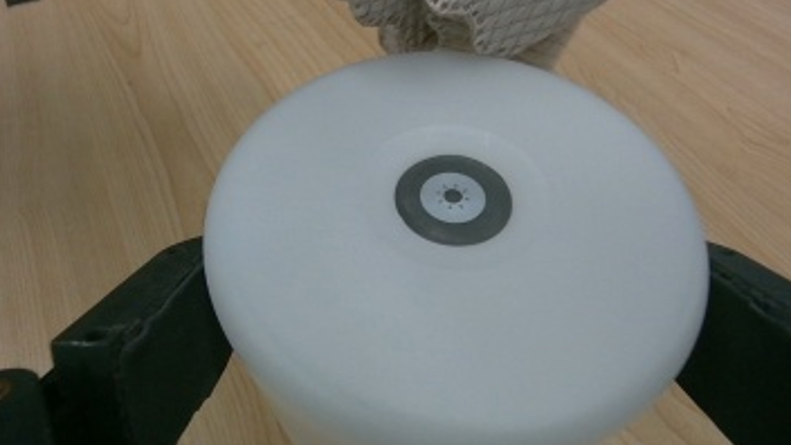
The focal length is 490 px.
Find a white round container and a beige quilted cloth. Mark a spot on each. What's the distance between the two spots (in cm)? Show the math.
White round container: pixel (457, 259), depth ≈ 6.8 cm
Beige quilted cloth: pixel (488, 5), depth ≈ 10.0 cm
Gap across the image ≈ 5.1 cm
Depth gap = 10.0 − 6.8 = 3.2 cm
Distance = √(gap across the image² + depth gap²) = √(5.1² + 3.2²) = 6.0 cm
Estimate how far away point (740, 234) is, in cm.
22.4
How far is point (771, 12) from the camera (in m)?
0.340
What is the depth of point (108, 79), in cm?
29.0
